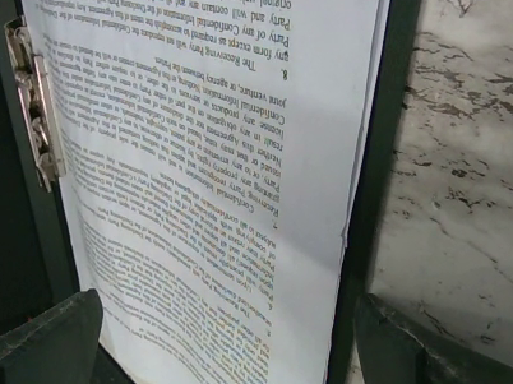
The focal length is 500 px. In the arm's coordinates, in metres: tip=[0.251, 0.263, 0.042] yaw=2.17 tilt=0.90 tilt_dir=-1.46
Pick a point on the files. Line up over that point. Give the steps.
Files: at (204, 185)
Going straight down, the gripper lands at: (292, 271)
Error right in the image ≈ -0.045 m
Error up in the image ≈ 0.017 m
Image right, in the arm's axes = (cos(yaw), sin(yaw)) = (cos(2.17), sin(2.17)) = (-0.564, 0.826)
Image up, in the arm's axes = (-sin(yaw), cos(yaw)) = (-0.826, -0.564)
Move = error right * image right + error up * image up = -0.045 * (-0.564, 0.826) + 0.017 * (-0.826, -0.564) = (0.011, -0.047) m
Target = tip + move = (0.251, 0.263) + (0.011, -0.047) = (0.262, 0.216) m
Length of the move = sqrt(0.011^2 + (-0.047)^2) = 0.048 m
Lined up before the move (within 0.02 m)? 0.048 >= 0.02, so no
